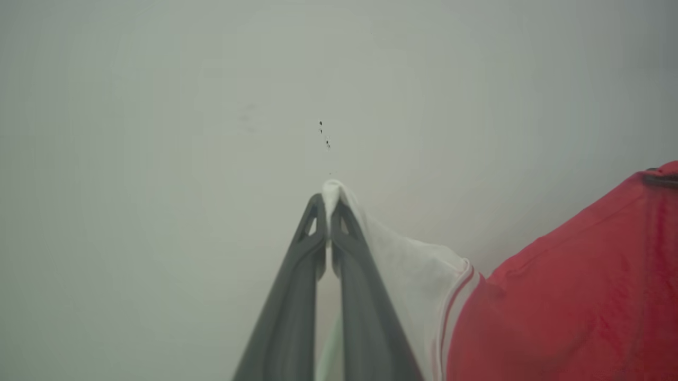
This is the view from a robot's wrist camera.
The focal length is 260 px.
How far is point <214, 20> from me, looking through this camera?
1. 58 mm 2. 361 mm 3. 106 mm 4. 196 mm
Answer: 2.
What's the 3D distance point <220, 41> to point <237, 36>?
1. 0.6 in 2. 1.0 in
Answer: 2.
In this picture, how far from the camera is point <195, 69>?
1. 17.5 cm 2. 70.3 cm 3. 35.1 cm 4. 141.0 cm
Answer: 3.
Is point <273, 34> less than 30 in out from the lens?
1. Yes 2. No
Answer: 1.
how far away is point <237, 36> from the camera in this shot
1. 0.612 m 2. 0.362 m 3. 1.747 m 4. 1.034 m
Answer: 2.
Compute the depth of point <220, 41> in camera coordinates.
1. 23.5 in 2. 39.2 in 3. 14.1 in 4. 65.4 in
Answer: 3.
